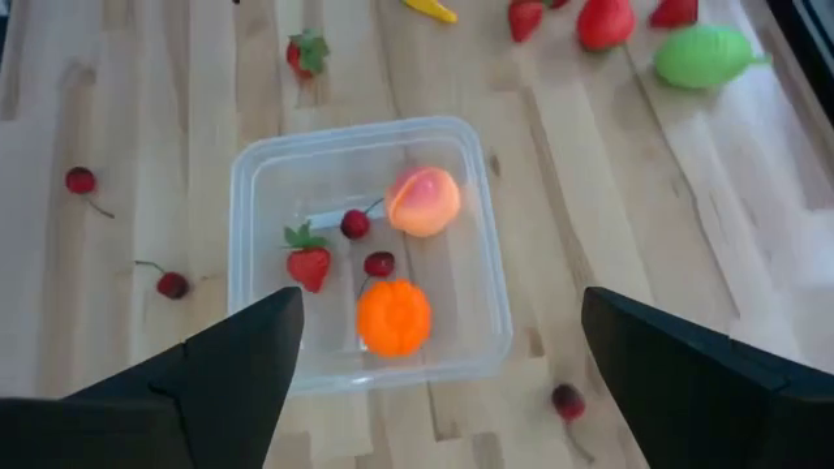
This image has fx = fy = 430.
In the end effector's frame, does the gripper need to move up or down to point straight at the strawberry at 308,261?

down

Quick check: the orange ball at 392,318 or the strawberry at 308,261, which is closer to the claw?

the orange ball

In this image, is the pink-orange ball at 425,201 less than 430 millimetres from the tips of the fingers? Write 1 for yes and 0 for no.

1

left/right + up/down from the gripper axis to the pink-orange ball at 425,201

left: 4 millimetres, then down: 27 millimetres

